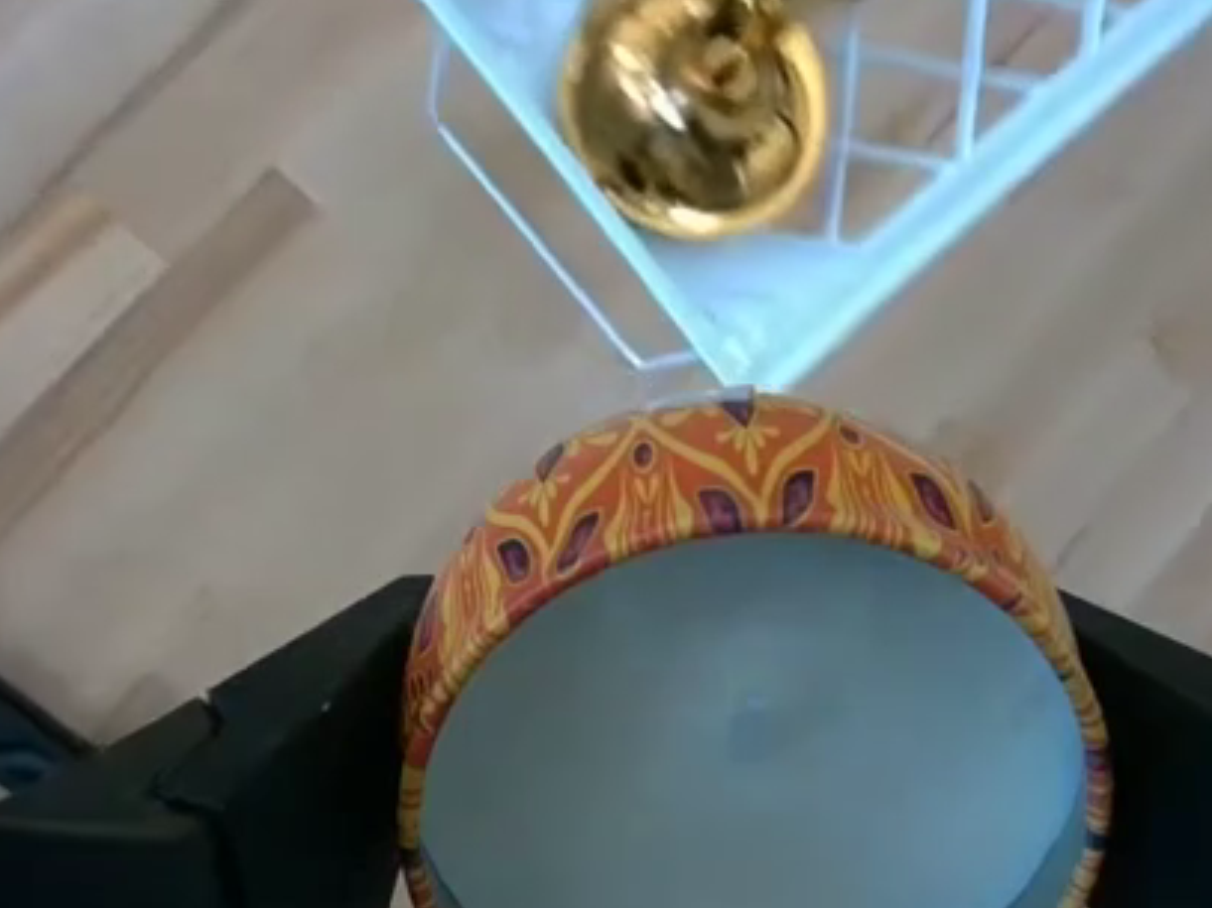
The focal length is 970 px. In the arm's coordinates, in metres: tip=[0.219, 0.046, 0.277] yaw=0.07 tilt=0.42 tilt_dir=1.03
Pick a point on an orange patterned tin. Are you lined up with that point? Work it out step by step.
Orange patterned tin: at (740, 689)
Where the gripper would land: (725, 621)
Gap right in the image ≈ -0.007 m
Gap up in the image ≈ -0.002 m
Image right, in the arm's axes = (cos(yaw), sin(yaw)) = (cos(0.07), sin(0.07)) = (0.998, 0.070)
Image up, in the arm's axes = (-sin(yaw), cos(yaw)) = (-0.070, 0.998)
Move = gap right * image right + gap up * image up = -0.007 * (0.998, 0.070) + (-0.002) * (-0.070, 0.998) = (-0.007, -0.002) m
New position = tip + move = (0.219, 0.046) + (-0.007, -0.002) = (0.212, 0.044) m
Length of the move = sqrt((-0.007)^2 + (-0.002)^2) = 0.007 m
Lined up (within 0.02 m)? 0.007 < 0.02, so yes
